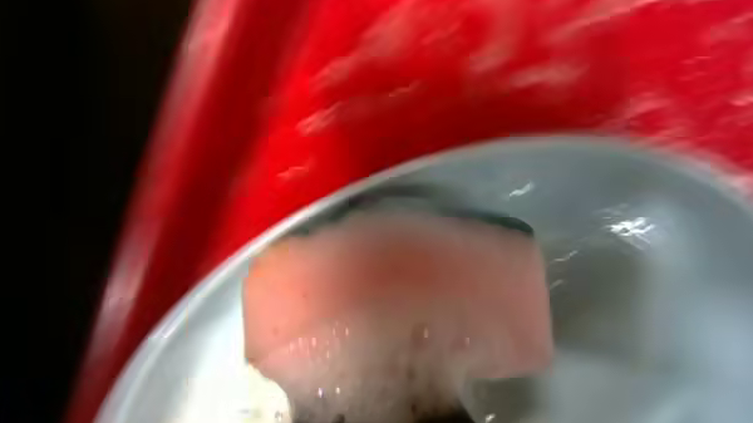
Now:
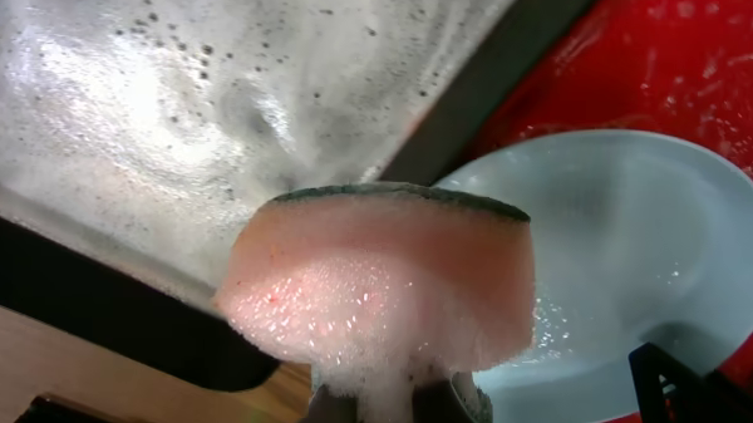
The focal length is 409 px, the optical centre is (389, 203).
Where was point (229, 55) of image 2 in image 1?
out of view
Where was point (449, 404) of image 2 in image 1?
on the gripper
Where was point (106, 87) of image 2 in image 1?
out of view
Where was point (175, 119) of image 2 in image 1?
out of view
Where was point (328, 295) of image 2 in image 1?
moved
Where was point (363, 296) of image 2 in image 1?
moved
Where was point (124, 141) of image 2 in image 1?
out of view
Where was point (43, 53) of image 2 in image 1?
out of view
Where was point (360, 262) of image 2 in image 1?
moved
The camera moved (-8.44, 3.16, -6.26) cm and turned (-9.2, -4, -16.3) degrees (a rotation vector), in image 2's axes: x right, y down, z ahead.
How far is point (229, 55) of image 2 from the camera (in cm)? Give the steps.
Match in image 1: out of view, so can't triangulate
Depth: about 15.2 cm
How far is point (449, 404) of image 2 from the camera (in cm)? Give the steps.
Match in image 1: it moves with the camera, so can't triangulate
Depth: about 6.4 cm
